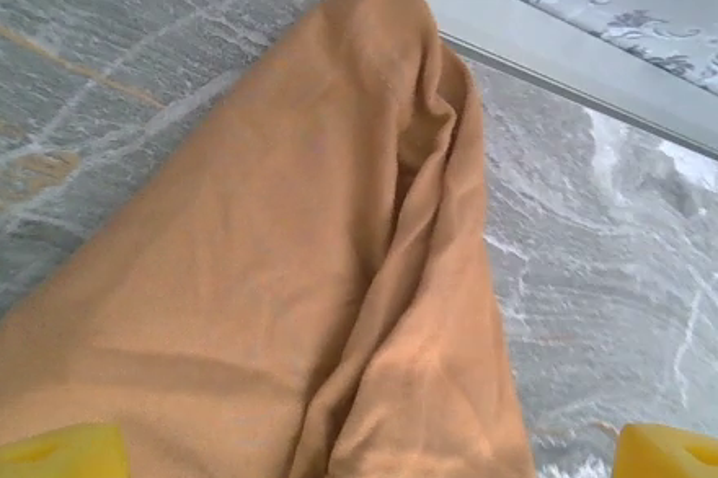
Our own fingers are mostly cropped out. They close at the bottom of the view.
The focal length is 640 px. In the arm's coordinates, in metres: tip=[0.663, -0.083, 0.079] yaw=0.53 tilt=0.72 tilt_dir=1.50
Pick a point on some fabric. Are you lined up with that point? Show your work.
Fabric: at (281, 323)
Spot straight below the gripper: (273, 413)
Error right in the image ≈ 0.002 m
Error up in the image ≈ 0.019 m
Image right, in the arm's axes = (cos(yaw), sin(yaw)) = (cos(0.53), sin(0.53)) = (0.863, 0.506)
Image up, in the arm's axes = (-sin(yaw), cos(yaw)) = (-0.506, 0.863)
Move = error right × image right + error up × image up = 0.002 × (0.863, 0.506) + 0.019 × (-0.506, 0.863) = (-0.008, 0.017) m
New position = tip + move = (0.663, -0.083) + (-0.008, 0.017) = (0.655, -0.066) m
Distance to move = √((-0.008)² + 0.017²) = 0.019 m
Lined up (within 0.02 m)? 0.019 < 0.02, so yes
